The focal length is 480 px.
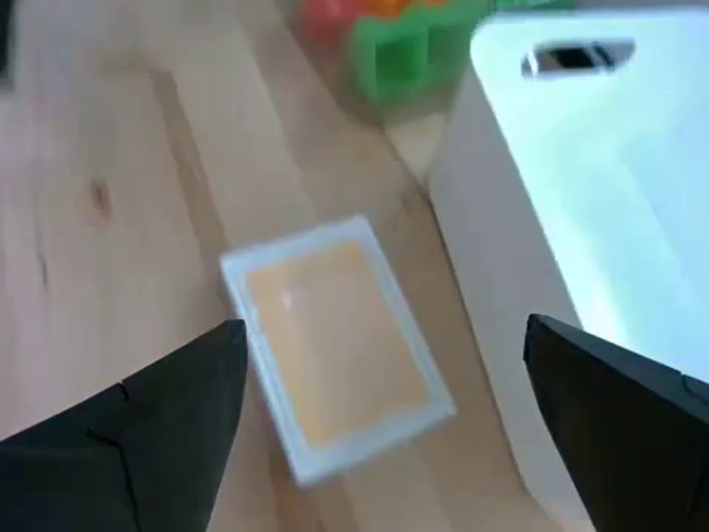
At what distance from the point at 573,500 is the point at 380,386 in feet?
0.253

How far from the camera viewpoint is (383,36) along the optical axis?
23.1cm

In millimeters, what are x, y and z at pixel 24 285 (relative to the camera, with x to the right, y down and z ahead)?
(-138, 8, 199)

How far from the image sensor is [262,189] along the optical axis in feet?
0.770

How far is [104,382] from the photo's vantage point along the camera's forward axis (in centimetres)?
19.0

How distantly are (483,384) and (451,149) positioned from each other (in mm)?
104

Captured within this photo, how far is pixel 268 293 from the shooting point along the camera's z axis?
196mm

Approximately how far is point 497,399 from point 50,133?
241mm

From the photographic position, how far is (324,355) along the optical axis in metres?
0.190

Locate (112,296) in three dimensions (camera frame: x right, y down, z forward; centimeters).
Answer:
(-10.3, 1.3, 20.3)

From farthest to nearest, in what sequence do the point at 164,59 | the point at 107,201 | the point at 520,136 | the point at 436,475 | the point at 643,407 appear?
the point at 164,59 → the point at 107,201 → the point at 436,475 → the point at 520,136 → the point at 643,407

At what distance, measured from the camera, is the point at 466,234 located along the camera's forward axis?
0.682 ft

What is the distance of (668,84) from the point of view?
8.69 inches

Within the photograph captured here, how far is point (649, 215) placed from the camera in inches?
9.14

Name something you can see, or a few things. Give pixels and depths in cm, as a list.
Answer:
- small flat card (336, 345): 19.3 cm

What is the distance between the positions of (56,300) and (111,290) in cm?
2.1

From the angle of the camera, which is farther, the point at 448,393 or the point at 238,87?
the point at 238,87

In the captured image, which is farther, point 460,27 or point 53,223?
point 460,27
